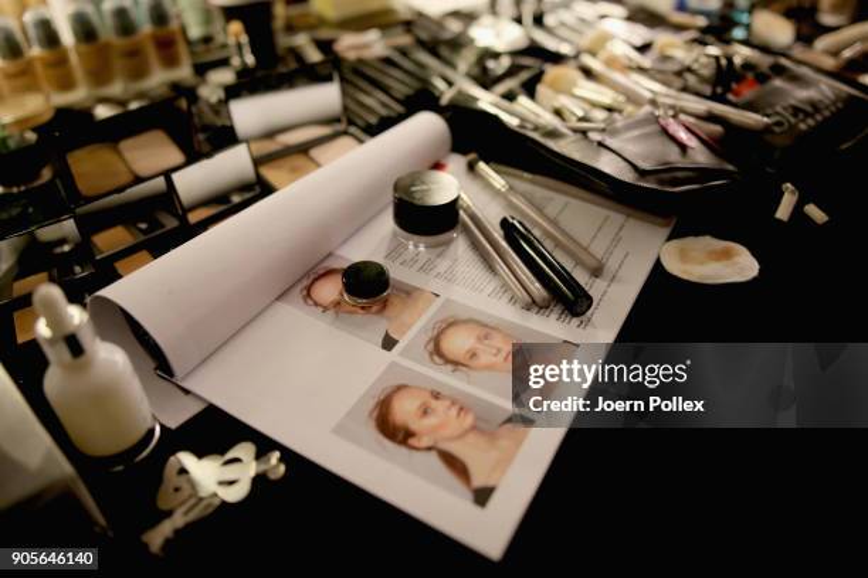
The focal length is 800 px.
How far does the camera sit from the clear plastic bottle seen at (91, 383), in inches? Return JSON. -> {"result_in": 16.2}
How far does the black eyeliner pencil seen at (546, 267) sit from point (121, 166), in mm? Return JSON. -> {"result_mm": 358}
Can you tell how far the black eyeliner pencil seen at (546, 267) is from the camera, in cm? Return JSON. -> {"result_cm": 55.0}
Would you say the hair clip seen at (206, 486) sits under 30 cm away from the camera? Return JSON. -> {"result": false}
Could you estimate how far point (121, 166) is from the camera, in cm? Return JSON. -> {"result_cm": 65.2}
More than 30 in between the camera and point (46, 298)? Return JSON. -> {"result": false}
